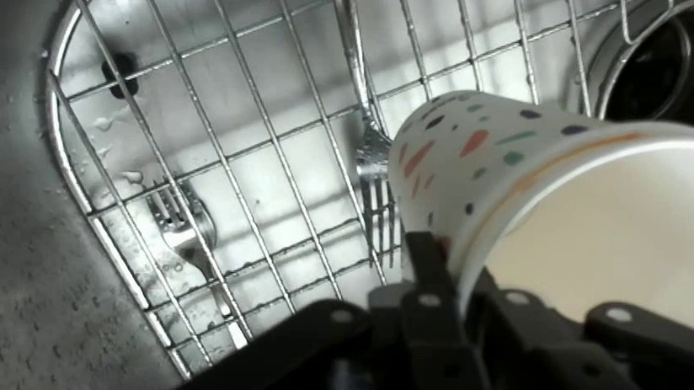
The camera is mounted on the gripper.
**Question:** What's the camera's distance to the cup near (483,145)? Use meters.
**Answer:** 0.170

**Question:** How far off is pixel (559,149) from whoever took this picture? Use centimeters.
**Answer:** 14.6

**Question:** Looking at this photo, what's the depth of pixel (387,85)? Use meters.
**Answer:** 0.315

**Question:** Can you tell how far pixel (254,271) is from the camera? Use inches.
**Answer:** 13.6

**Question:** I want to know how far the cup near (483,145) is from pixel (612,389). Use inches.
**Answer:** 3.5

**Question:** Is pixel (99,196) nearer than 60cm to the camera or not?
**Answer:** Yep.

